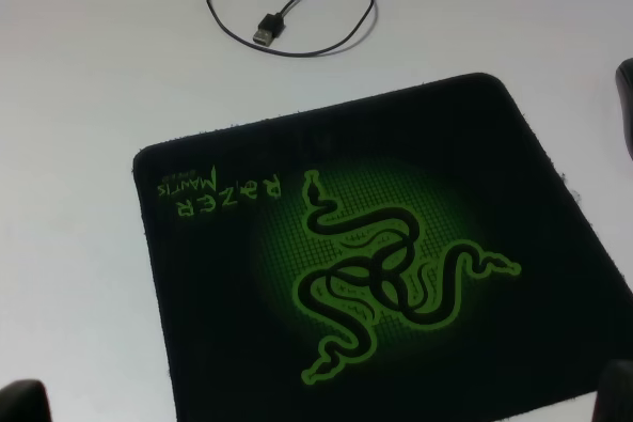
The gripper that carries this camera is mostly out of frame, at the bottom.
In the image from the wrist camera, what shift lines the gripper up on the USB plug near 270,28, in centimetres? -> 2.2 centimeters to the left and 4.3 centimeters up to line up with the USB plug near 270,28.
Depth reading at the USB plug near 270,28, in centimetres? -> Approximately 51.4 centimeters.
